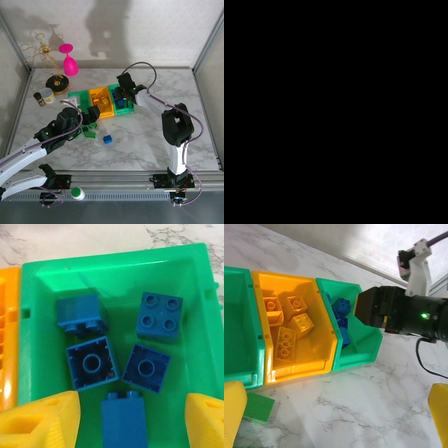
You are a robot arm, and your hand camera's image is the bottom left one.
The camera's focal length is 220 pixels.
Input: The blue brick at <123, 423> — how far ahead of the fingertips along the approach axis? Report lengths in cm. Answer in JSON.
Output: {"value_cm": 4}
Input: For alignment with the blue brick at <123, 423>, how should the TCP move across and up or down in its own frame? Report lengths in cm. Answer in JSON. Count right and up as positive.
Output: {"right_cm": -1, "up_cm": -6}
